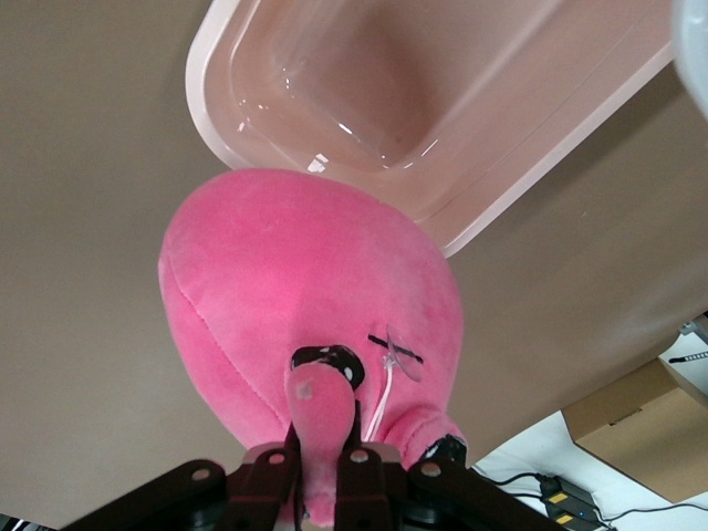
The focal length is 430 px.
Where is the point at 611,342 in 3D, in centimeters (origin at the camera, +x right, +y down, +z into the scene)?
(35.3, 10.4, 58.9)

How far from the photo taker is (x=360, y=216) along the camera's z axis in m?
0.200

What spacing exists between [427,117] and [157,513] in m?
0.399

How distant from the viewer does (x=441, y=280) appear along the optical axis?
0.207m

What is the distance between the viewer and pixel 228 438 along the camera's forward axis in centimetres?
73.0

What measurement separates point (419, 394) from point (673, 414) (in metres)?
0.615

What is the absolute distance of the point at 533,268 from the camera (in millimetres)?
520

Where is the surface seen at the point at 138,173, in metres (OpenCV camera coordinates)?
(-0.234, -0.101, 0.457)

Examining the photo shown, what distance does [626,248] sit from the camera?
50.3 cm

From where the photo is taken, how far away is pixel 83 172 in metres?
0.457

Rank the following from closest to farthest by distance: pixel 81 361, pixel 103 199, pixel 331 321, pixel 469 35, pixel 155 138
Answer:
pixel 331 321, pixel 469 35, pixel 155 138, pixel 103 199, pixel 81 361

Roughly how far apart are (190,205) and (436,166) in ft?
0.938

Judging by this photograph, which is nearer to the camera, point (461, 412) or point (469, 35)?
point (469, 35)

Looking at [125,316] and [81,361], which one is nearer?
[125,316]

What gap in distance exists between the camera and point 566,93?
31.6cm

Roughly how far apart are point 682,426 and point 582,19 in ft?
1.886

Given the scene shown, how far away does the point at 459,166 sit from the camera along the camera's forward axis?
0.395m

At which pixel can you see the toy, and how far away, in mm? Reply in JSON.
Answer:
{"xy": [315, 332], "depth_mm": 160}
